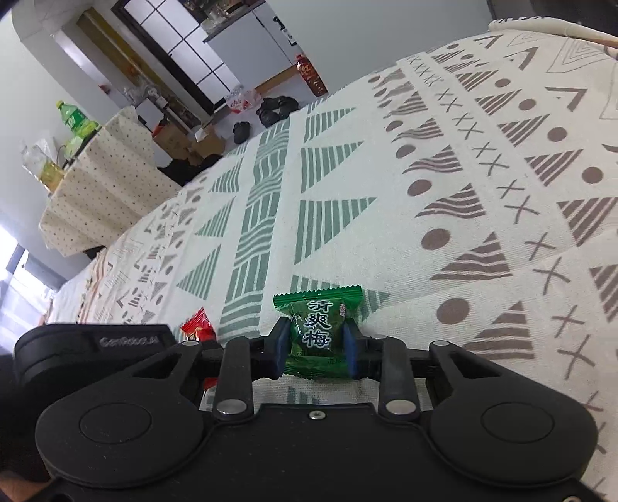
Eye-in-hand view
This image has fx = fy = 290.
Distance of the surface at (x=192, y=113) from the lens in feet? Tell me briefly.
Answer:
Maybe 8.8 ft.
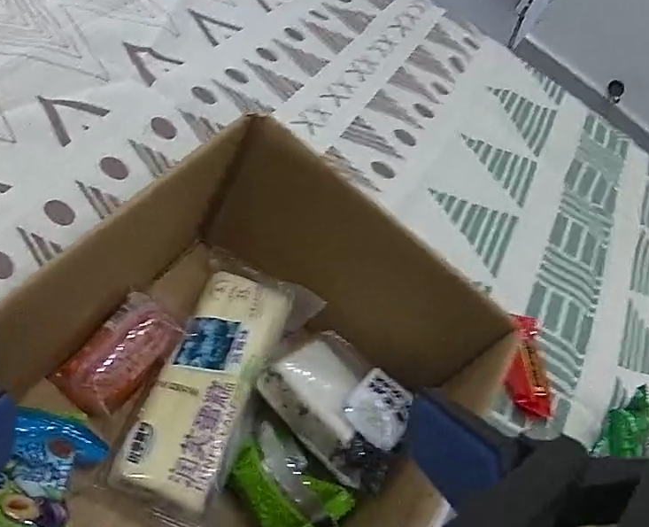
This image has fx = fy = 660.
Distance of the surface at (x=596, y=513) from the lens in feet? Tell me briefly.
Answer:
Maybe 0.3 ft.
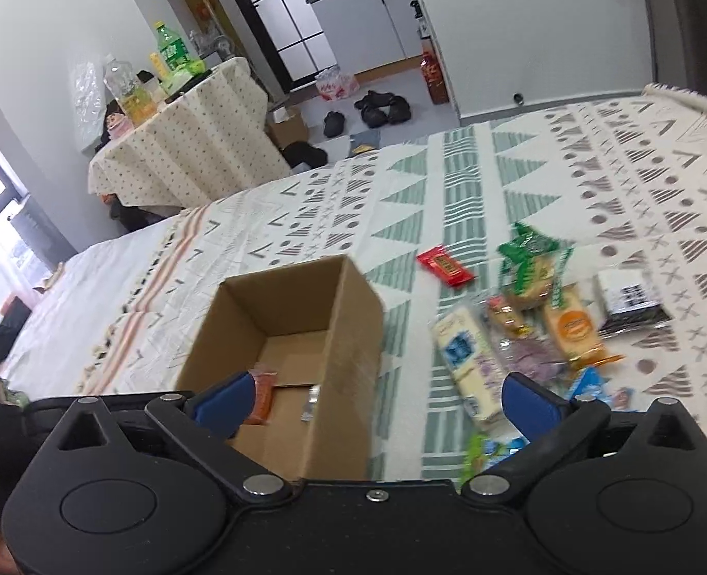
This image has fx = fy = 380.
Distance of the surface at (x=615, y=542) from the lens in feet? Tell me briefly.
Answer:
Maybe 0.1 ft.
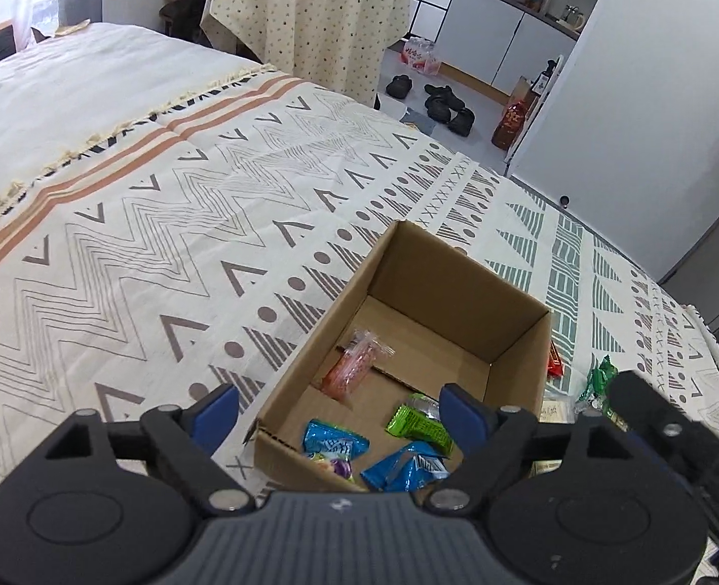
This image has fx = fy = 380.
Distance of the surface at (x=325, y=108) from the lens in feet? Tell me briefly.
Answer:
Maybe 2.0 ft.
